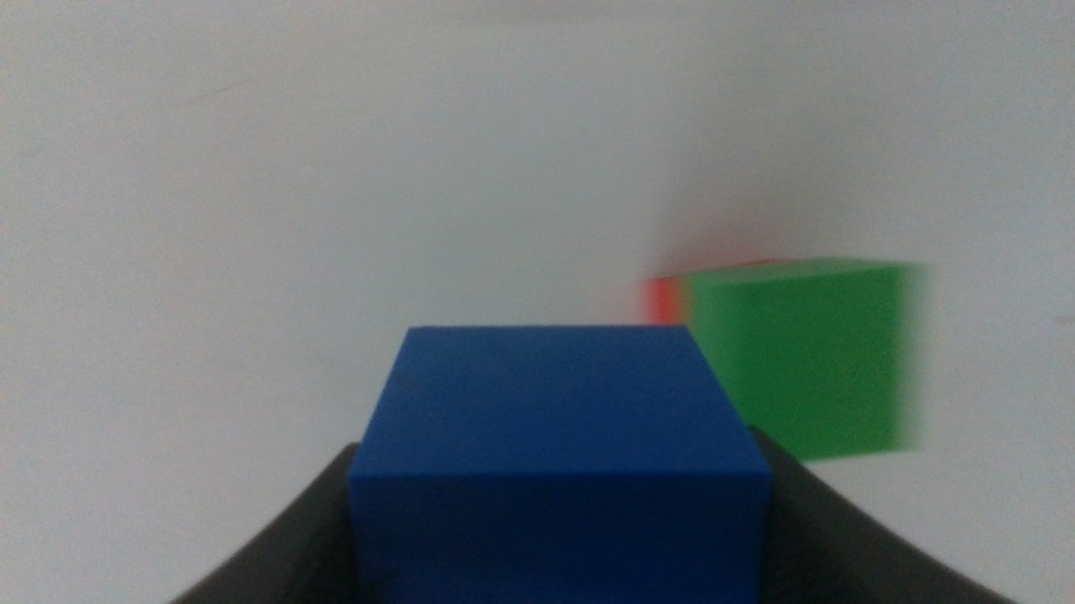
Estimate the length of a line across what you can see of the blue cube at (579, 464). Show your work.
Actual size ~ 5.5 cm
Edges: (353, 464), (765, 464)
Size in the image = 765 - 353 = 412 px
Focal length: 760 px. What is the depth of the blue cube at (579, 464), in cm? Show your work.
Depth = focal length * actual size / size in the image = 760 * 5.5 / 412 = 10.1 cm
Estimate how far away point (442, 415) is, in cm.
12.0
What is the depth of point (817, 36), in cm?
29.8
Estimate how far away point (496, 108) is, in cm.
28.9
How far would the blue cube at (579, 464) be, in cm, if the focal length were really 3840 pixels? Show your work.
Depth = focal length * actual size / size in the image = 3840 * 5.5 / 412 = 51.3 cm
